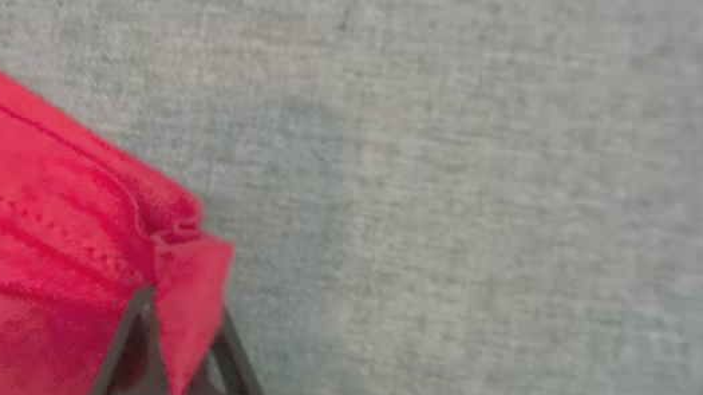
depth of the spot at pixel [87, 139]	10.9 cm.
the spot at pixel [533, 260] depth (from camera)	11.5 cm.
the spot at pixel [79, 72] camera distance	11.2 cm.
